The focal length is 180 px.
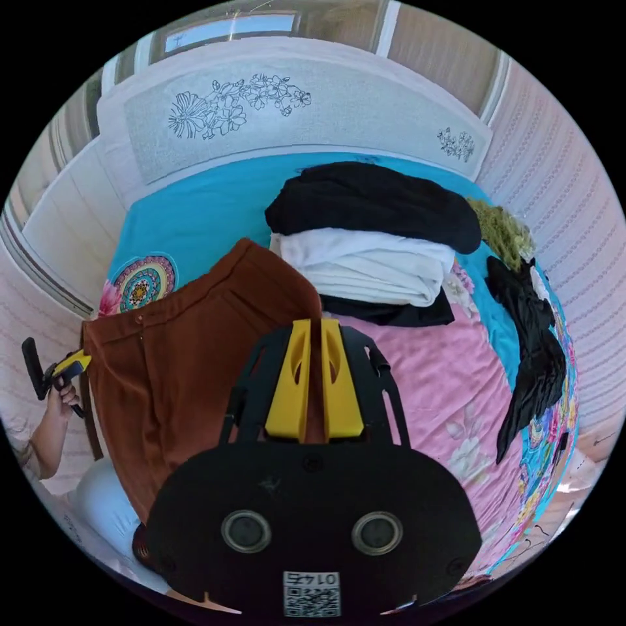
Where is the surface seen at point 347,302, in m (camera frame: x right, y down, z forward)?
(0.046, -0.025, 0.266)

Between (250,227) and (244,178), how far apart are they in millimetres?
213

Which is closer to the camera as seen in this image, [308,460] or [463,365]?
[308,460]

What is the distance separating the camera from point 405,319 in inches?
10.47

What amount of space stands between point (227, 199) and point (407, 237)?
415 millimetres

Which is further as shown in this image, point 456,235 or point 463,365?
point 463,365

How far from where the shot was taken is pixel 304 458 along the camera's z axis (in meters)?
0.045

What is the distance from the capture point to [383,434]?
5.5cm

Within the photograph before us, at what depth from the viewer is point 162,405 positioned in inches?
7.65

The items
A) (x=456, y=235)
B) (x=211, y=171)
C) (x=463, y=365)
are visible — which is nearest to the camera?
(x=456, y=235)

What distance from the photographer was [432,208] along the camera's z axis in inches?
8.02

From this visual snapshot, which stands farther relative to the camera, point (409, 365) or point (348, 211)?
point (409, 365)

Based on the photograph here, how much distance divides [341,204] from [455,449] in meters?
0.422

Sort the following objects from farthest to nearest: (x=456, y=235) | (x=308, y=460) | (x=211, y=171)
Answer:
(x=211, y=171)
(x=456, y=235)
(x=308, y=460)

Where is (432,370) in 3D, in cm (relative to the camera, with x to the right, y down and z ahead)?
(19.0, 8.2, 25.4)

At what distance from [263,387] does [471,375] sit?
368 mm

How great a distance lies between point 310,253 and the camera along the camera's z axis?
0.733 ft

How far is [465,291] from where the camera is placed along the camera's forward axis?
0.328 m

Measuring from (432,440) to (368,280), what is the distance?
270mm

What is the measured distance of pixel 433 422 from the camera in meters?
0.223

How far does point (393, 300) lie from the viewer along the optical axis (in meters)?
0.260

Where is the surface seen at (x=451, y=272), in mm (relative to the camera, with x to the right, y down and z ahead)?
(309, -107, 339)
